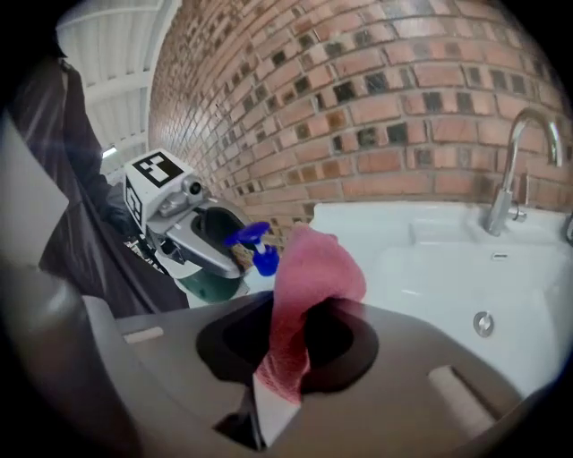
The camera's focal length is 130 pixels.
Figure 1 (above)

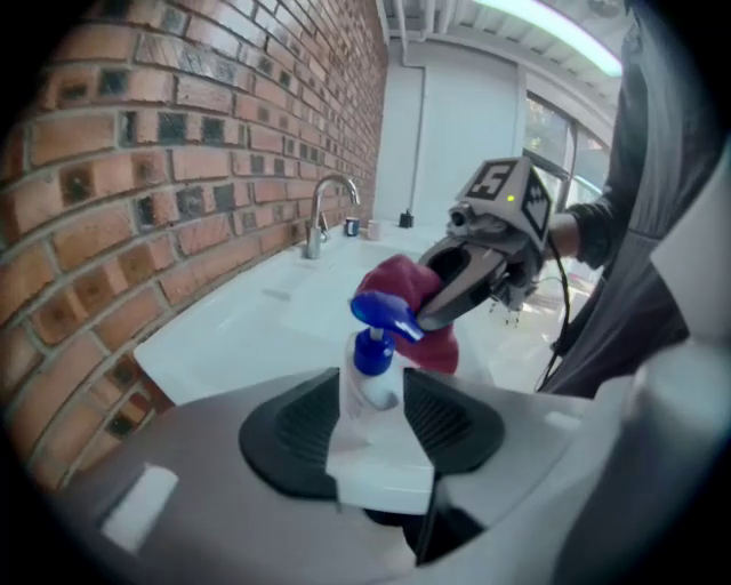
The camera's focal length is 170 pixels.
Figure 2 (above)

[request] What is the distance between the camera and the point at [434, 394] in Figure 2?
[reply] Depth: 2.7 inches.
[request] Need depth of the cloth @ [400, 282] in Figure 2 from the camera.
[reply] The camera is 5.8 inches from the cloth @ [400, 282] in Figure 2.
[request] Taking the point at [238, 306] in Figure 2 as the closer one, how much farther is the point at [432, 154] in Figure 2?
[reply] 40.2 inches, approximately.
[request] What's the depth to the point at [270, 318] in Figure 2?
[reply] It's roughly 12.3 inches from the lens.
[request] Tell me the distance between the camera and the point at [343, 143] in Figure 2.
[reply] It's roughly 26.7 inches from the lens.
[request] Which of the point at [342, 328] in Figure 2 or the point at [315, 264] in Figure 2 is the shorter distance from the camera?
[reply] Closer: the point at [342, 328] in Figure 2
